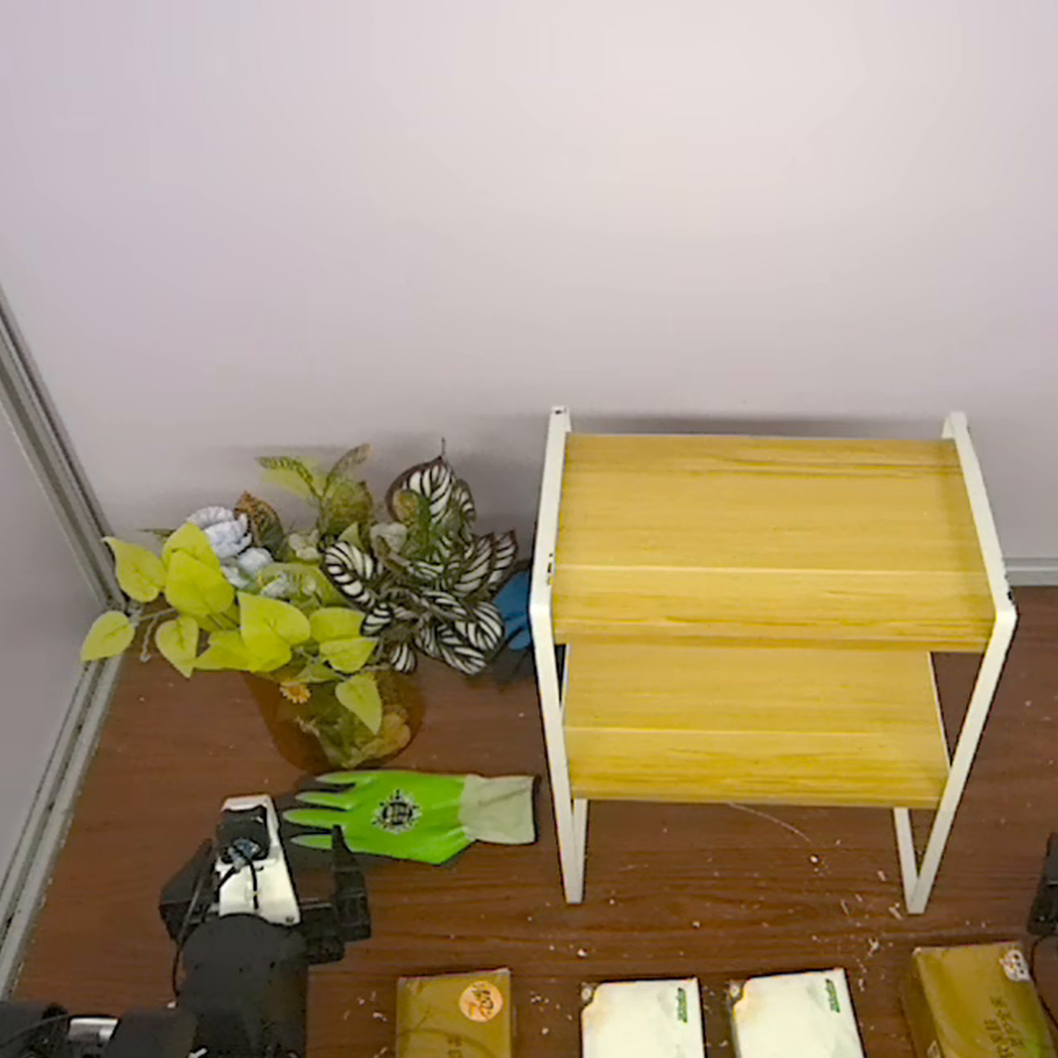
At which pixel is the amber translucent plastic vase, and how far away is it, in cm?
(319, 718), 102.9 cm
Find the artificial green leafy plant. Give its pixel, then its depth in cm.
(326, 573), 84.5 cm
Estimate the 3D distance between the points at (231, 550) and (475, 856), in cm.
32.5
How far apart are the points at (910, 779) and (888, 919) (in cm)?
16.6
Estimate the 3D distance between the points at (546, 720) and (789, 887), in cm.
31.8
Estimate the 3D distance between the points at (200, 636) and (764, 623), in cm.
44.8
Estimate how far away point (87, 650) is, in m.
0.905
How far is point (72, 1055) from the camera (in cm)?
54.5
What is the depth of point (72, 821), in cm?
106.8
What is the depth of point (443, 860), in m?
1.011
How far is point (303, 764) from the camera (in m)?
1.083
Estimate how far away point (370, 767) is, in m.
1.084
